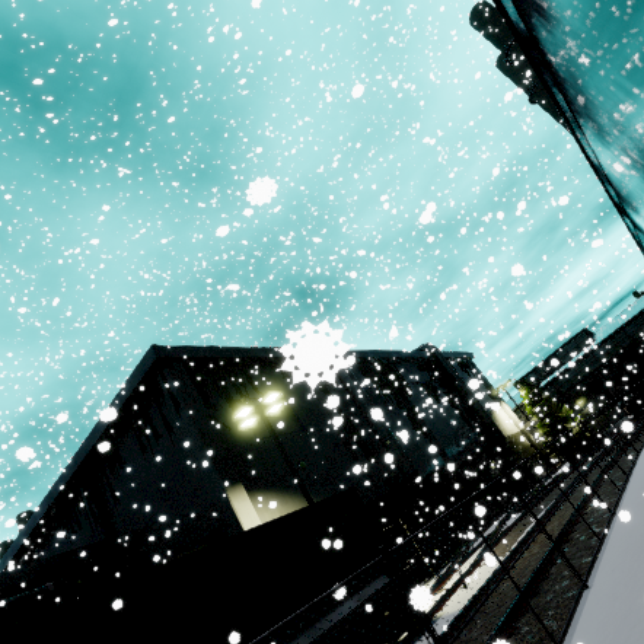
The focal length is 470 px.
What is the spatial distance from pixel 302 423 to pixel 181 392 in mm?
7766

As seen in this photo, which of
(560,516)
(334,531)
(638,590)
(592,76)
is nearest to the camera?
(592,76)

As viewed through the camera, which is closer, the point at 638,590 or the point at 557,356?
the point at 638,590

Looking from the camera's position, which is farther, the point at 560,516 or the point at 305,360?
the point at 560,516

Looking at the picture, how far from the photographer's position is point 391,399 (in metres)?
36.1

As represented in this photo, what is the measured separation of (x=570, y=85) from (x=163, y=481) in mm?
25052

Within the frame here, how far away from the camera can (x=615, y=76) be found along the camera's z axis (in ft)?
5.74

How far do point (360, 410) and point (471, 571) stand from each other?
1548 centimetres

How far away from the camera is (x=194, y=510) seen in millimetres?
22166

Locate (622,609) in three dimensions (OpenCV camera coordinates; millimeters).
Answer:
(3813, 3664, 5394)

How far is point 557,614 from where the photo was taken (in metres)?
6.57

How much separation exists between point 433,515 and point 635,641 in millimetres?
26152

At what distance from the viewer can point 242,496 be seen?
20474 mm

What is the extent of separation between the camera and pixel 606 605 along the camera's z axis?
5870 millimetres

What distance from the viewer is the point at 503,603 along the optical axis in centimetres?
886

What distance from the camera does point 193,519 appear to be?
22197 mm

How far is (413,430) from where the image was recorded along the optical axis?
1376 inches

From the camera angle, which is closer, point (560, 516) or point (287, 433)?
point (560, 516)

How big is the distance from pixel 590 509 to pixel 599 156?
38.6ft

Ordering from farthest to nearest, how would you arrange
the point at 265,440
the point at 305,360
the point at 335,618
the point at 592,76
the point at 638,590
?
the point at 265,440
the point at 335,618
the point at 638,590
the point at 592,76
the point at 305,360

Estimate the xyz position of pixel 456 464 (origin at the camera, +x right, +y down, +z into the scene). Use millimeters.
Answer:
(10411, 11041, 34473)

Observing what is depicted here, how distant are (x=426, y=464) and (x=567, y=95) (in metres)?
32.8

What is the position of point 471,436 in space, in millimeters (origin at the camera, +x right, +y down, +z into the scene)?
(13673, 10568, 40888)
